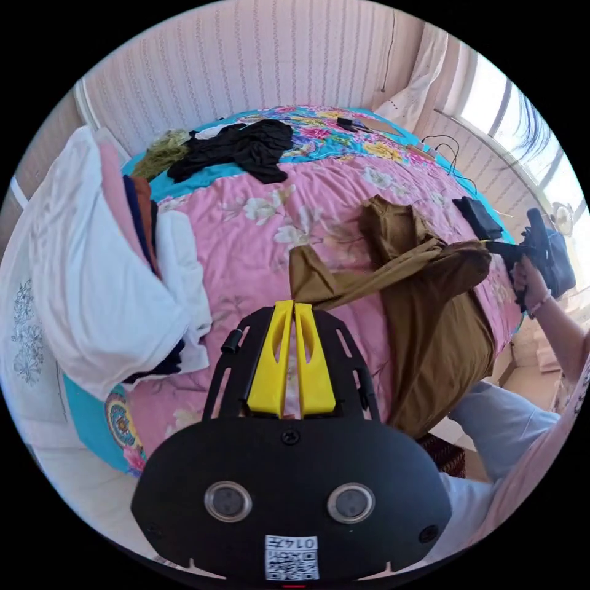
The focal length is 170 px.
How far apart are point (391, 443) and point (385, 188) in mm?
654

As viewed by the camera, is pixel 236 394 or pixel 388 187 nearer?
pixel 236 394

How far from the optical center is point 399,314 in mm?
333

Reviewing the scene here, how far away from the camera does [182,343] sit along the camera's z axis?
0.234 meters

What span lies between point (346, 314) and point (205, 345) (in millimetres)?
287

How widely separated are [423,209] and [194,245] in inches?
27.55

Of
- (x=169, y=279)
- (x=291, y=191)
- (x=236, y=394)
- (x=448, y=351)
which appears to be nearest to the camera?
(x=236, y=394)

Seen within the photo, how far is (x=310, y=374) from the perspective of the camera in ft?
0.240

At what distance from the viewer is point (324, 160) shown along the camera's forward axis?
1.757 ft

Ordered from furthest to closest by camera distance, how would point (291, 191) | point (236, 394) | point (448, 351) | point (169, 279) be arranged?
1. point (291, 191)
2. point (448, 351)
3. point (169, 279)
4. point (236, 394)

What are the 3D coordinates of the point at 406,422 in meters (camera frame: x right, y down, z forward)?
(0.224, 0.251, 0.264)

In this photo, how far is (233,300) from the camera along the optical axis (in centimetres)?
33.6

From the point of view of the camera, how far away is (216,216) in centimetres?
40.6

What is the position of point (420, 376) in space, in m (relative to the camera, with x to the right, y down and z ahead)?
(0.252, 0.156, 0.288)

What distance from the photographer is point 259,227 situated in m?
0.400

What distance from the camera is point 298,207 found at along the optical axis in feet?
1.394

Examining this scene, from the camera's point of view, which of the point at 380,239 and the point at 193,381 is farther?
the point at 380,239

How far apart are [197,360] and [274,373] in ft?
0.944

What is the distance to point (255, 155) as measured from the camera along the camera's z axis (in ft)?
1.686

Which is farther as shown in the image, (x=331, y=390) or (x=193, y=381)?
(x=193, y=381)

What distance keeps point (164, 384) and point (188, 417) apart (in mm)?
86

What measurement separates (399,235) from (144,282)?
531 mm

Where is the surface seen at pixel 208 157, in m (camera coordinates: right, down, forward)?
(-0.372, -0.592, 0.510)
